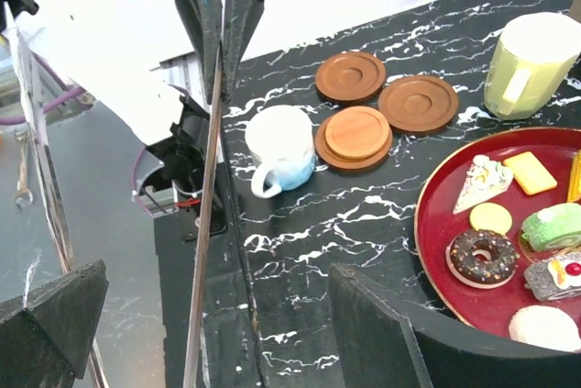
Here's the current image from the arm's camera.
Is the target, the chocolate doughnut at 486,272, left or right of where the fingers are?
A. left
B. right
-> B. right
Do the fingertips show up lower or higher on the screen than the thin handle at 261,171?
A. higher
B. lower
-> B. lower
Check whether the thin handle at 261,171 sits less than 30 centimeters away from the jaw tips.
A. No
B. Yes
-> A. No
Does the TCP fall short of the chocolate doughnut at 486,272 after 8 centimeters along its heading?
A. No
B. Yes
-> B. Yes
